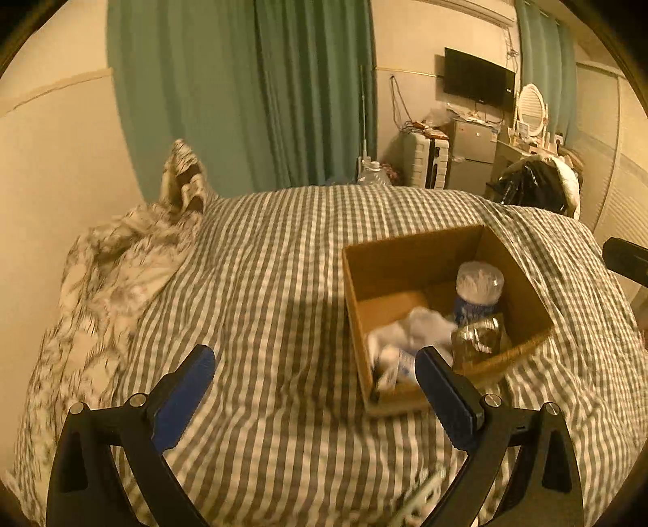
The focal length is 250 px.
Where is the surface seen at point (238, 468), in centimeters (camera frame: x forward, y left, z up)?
(20.0, 8.0, -20.4)

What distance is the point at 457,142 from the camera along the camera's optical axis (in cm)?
139.8

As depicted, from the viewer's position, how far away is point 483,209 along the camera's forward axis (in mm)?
475

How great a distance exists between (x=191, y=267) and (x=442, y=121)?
2.009m

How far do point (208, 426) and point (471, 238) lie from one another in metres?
0.423

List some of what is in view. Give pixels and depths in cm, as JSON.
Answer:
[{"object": "open cardboard box", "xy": [409, 259], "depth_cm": 32.2}, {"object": "crumpled white cloth", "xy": [417, 328], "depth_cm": 25.8}, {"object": "grey checked bedcover", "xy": [263, 283], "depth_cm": 38.9}, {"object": "patterned quilt", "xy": [113, 276], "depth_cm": 35.7}]

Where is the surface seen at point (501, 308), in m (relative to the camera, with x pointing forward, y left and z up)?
(0.266, -0.253, -0.042)

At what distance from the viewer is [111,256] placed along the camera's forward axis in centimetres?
40.4

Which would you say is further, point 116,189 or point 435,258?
point 116,189

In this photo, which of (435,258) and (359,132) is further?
(359,132)

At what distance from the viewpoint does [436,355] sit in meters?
0.096

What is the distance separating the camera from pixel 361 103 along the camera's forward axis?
1.704 meters

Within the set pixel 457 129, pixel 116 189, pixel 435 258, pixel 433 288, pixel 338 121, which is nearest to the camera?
pixel 435 258

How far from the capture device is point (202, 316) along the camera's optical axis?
340 mm

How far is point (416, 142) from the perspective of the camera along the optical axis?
144.8cm

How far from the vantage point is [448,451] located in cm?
20.2

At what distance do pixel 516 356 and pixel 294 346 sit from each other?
26.8 centimetres

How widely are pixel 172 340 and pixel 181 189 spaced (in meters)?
0.312
